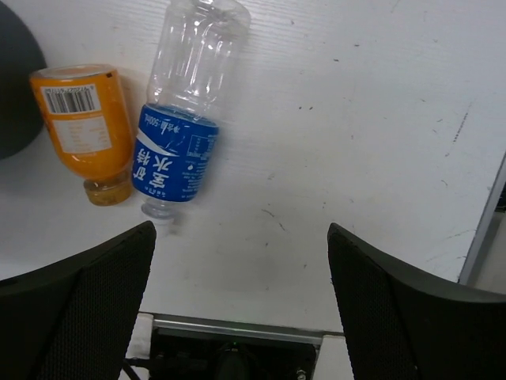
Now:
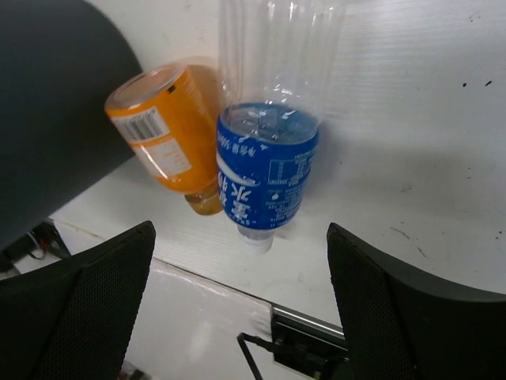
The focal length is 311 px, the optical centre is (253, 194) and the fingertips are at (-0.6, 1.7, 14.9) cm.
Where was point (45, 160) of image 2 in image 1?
out of view
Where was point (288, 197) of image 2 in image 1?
[198, 171]
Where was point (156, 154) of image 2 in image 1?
[82, 128]
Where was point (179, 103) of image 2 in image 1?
[112, 90]
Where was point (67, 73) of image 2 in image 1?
out of view
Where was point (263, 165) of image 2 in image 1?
[185, 139]
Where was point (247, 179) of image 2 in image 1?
[171, 150]
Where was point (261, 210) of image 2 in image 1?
[177, 181]
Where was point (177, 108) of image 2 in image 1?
[110, 92]
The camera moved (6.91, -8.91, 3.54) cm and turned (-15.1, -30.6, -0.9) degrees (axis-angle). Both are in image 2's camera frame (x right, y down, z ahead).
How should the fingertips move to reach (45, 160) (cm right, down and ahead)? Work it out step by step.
Same point in image 1: out of view, so can't triangulate
Depth ~ 20.8 cm
Right of the camera ~ -14.1 cm
Down from the camera ~ -2.3 cm
From the fingertips = (right, down, depth) - fingertips = (-14.1, -2.3, 20.8) - (-0.6, 1.7, 14.9) = (-13.5, -4.0, 5.9) cm
Between the fingers? no
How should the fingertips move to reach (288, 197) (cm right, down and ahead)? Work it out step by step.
Same point in image 1: (198, 171)
Lens distortion: small
Corrected for the turn = (198, 171) rotated by (15.1, 30.6, 0.9) degrees = (374, 80)
Parallax in y = 80 - 197 = -117 px
Pixels from centre = 80 - 194 = -114 px
Depth = (focal length * move down - pixels from centre * move ahead) / parallax = (311 * (-8.91) - (-114) * 3.54) / (-117) = (-2771.01 - (-403.56)) / (-117) = -2367.45 / (-117) = 20.2 cm
Right of the camera = (x - centre x) * depth / focal length = (288 - 253) * 20.2 / 311 = 2.3 cm
Down from the camera = (y - centre y) * depth / focal length = (197 - 194) * 20.2 / 311 = 0.2 cm
From the fingertips = (right, down, depth) - fingertips = (2.3, 0.2, 20.2) - (-0.6, 1.7, 14.9) = (2.9, -1.5, 5.3) cm
Between the fingers? no
